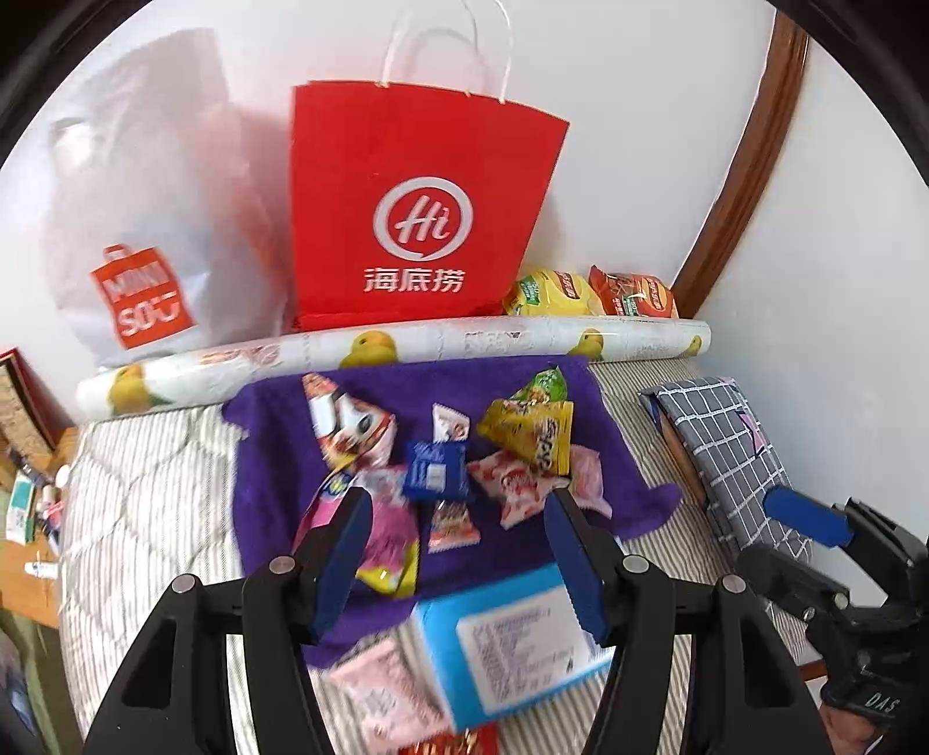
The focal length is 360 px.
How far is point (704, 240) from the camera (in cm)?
52.1
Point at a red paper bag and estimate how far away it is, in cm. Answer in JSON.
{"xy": [417, 190], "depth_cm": 24.9}
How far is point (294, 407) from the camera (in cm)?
29.0
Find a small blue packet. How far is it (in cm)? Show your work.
Location: (436, 475)
Opposite edges: (407, 471), (465, 471)
Size in the image = 465 − 407 = 58 px
Actual size ≈ 4.3 cm
Depth = focal length × actual size / size in the image = 360 × 4.3 / 58 = 26.7 cm
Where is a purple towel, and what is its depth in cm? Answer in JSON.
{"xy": [282, 467], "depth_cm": 25.8}
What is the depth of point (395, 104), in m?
0.185
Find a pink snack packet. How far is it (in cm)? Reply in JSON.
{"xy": [382, 696], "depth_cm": 16.6}
